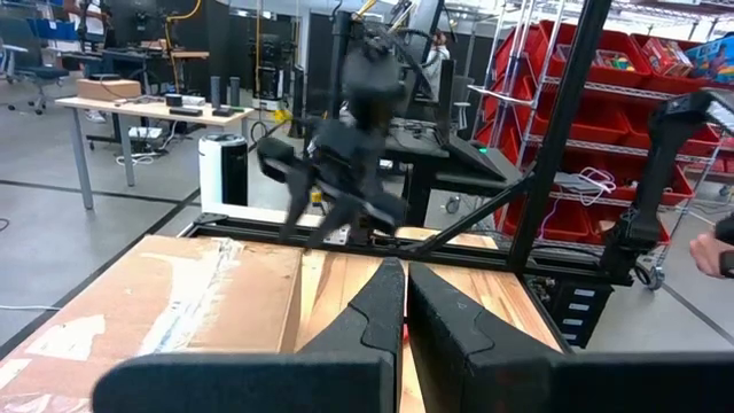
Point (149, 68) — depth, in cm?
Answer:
About 345.1cm.
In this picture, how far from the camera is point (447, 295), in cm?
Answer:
Depth: 8.1cm.
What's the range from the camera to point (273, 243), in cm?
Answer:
Depth: 83.8cm.
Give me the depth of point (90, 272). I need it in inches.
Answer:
The camera is 78.5in from point (90, 272).
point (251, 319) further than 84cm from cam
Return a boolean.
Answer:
False
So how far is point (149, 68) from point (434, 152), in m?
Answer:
Around 3.360m, point to point.
